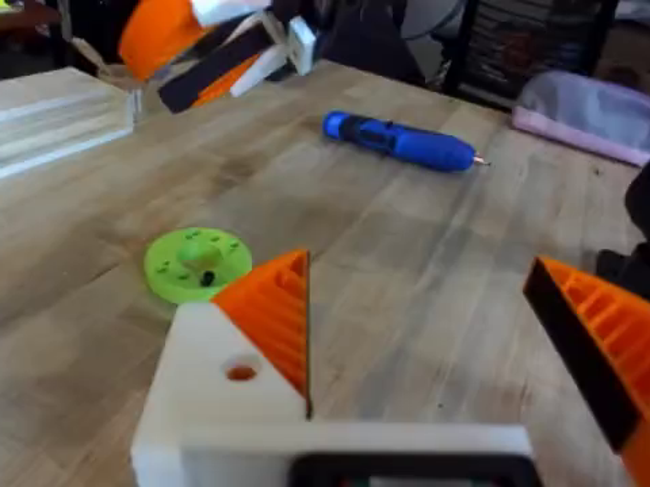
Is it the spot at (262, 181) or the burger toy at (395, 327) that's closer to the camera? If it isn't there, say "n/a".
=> n/a
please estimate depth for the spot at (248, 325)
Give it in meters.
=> 0.124 m from the camera.
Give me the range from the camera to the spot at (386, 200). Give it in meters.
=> It's roughly 0.597 m from the lens.
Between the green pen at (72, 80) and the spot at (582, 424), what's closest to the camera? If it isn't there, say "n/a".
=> n/a
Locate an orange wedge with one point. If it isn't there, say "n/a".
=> (276, 311)
